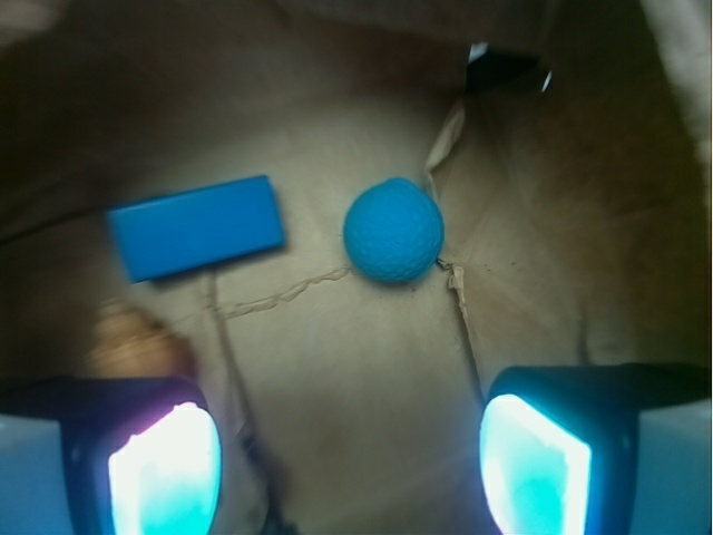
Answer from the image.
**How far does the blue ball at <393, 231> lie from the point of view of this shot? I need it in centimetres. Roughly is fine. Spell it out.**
Fourteen centimetres.

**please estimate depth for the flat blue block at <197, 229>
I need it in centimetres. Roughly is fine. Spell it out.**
Fourteen centimetres.

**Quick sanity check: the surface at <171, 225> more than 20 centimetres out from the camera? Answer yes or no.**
No.

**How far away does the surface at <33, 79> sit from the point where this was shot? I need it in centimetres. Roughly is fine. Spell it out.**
Ten centimetres.

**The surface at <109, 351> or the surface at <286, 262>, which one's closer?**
The surface at <109, 351>.

